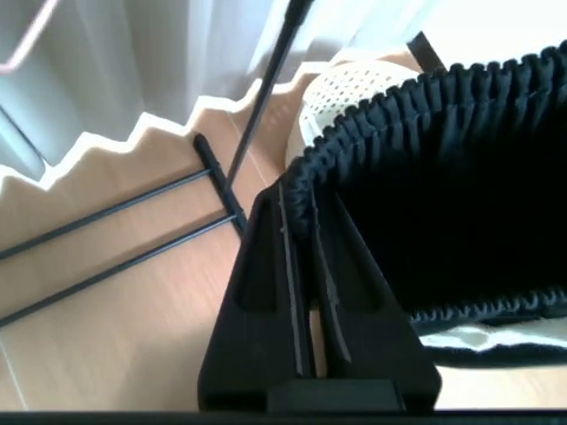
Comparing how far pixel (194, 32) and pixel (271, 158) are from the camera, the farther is pixel (271, 158).
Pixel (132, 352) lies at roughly 1014 millimeters from the camera.
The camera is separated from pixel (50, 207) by 1068 millimeters.
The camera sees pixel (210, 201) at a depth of 1199 millimeters.
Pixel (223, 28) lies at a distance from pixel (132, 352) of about 888 millimeters.
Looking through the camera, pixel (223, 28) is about 996 millimeters away.
